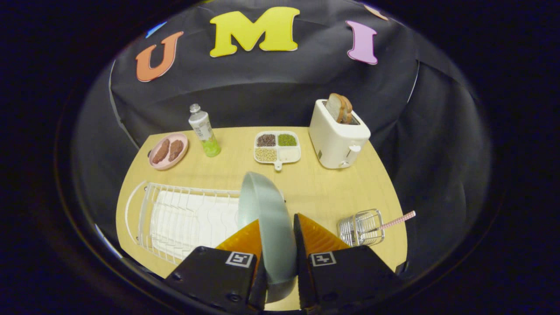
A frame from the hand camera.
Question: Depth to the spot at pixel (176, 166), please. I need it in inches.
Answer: Looks like 17.0 in.

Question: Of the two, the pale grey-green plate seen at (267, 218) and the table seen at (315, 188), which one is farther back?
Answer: The table is the more distant one.

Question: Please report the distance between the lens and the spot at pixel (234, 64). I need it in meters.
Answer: About 0.397 m from the camera.

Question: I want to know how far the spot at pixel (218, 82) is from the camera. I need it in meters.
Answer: 0.454 m from the camera.

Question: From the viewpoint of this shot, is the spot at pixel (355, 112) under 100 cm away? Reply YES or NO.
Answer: YES.

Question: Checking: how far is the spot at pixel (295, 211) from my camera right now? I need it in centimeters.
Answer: Maybe 36.5 cm.

